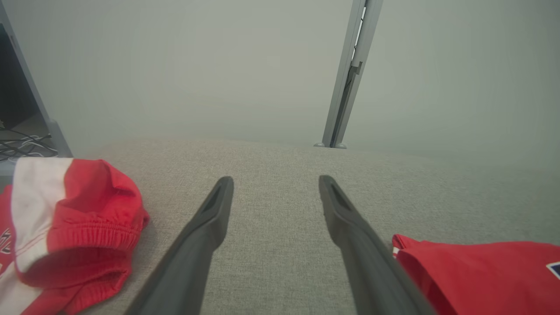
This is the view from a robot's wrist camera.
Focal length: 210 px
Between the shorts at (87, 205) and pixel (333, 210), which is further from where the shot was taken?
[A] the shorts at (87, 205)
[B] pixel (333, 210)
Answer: A
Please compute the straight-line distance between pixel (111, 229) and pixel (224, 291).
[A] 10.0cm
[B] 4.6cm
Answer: A
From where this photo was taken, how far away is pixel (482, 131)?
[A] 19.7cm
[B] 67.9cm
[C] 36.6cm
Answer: B
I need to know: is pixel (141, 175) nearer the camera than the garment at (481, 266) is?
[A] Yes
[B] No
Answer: B
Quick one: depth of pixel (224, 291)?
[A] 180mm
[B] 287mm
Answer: A
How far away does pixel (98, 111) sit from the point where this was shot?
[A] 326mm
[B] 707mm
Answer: B
